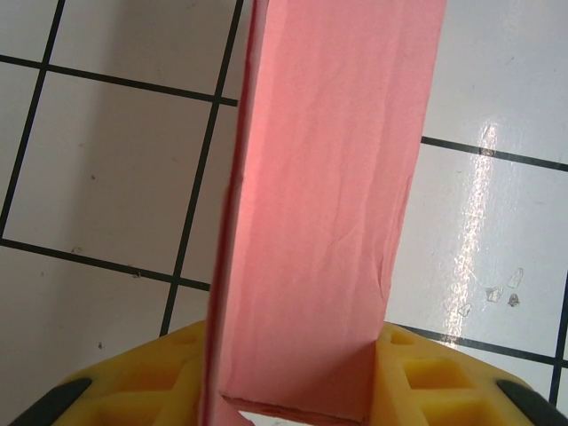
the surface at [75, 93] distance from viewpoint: 19 cm
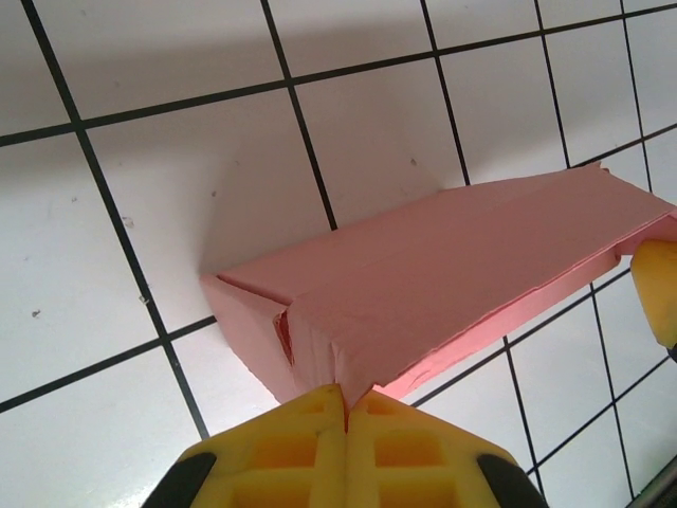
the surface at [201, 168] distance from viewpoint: 20 cm
